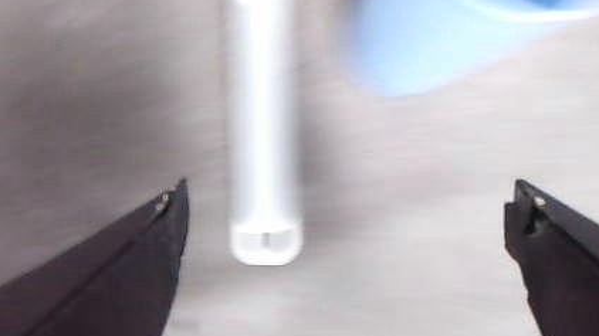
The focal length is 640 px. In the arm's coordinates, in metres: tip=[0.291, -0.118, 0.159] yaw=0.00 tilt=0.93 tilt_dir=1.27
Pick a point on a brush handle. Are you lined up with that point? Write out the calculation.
Brush handle: pixel (264, 236)
Where the gripper would land if lowered straight down: (213, 318)
Error right in the image ≈ 0.018 m
Error up in the image ≈ 0.034 m
Image right, in the arm's axes = (cos(yaw), sin(yaw)) = (cos(0.00), sin(0.00)) = (1.000, 0.000)
Image up, in the arm's axes = (-sin(yaw), cos(yaw)) = (0.000, 1.000)
Move = error right × image right + error up × image up = 0.018 × (1.000, 0.000) + 0.034 × (0.000, 1.000) = (0.018, 0.034) m
New position = tip + move = (0.291, -0.118) + (0.018, 0.034) = (0.309, -0.084) m
Length of the move = √(0.018² + 0.034²) = 0.038 m
Lined up (within 0.02 m)? 0.038 ≥ 0.02, so no
